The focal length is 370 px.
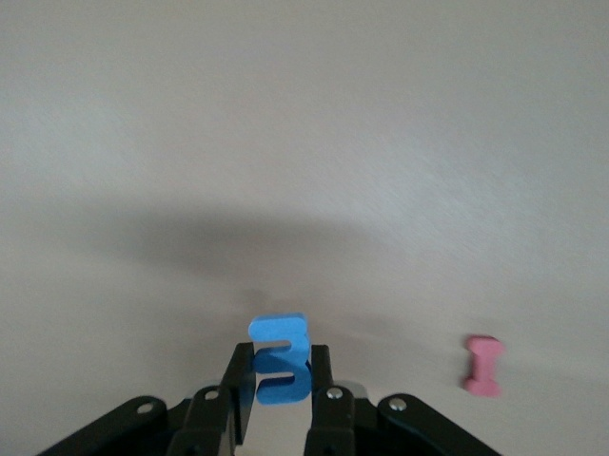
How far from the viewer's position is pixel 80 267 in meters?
0.212

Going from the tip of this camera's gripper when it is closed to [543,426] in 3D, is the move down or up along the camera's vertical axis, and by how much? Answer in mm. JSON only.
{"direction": "down", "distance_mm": 50}

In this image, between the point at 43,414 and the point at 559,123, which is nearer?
the point at 559,123

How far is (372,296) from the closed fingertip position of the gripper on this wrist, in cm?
6.6

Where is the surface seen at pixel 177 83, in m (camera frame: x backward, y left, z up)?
(-0.203, 0.072, 0.081)

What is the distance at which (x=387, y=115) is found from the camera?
7.78 inches

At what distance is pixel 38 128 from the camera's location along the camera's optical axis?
20.9 cm

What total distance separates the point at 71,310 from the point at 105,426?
0.140m

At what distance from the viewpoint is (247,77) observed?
0.201 metres

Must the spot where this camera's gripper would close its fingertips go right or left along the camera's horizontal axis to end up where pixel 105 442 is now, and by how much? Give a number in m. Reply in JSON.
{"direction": "left", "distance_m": 0.041}

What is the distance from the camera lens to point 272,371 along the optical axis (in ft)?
0.480

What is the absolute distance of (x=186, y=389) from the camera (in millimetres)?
213

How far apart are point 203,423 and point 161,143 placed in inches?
6.14

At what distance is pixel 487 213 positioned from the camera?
0.197m

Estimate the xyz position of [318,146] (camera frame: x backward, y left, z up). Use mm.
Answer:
(-201, -6, 45)

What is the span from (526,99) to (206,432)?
211 millimetres

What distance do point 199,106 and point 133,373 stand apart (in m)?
0.159

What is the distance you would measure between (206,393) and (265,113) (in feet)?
0.472

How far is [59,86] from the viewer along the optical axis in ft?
0.679

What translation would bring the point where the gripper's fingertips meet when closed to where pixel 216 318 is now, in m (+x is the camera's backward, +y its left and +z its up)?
(-0.046, 0.041, 0.009)

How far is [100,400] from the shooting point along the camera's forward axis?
216 millimetres

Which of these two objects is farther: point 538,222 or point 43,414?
point 43,414

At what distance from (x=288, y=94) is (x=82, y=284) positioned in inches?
6.34

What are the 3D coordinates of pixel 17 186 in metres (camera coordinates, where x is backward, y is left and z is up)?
(-0.212, 0.168, 0.025)

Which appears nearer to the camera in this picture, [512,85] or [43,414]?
[512,85]
